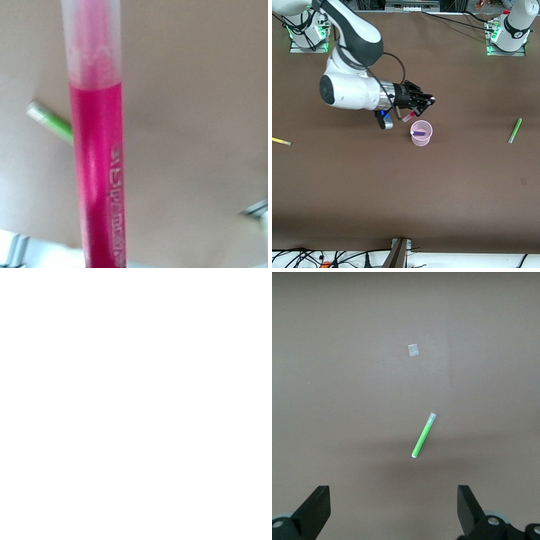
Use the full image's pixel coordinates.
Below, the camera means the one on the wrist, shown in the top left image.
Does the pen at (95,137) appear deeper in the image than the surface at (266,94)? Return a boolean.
False
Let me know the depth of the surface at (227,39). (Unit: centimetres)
44.1 cm.
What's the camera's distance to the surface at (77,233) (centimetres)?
107.5 cm.
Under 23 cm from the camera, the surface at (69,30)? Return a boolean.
True
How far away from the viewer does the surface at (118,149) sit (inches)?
4.7 in.
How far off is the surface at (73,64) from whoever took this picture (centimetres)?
10.8 cm.
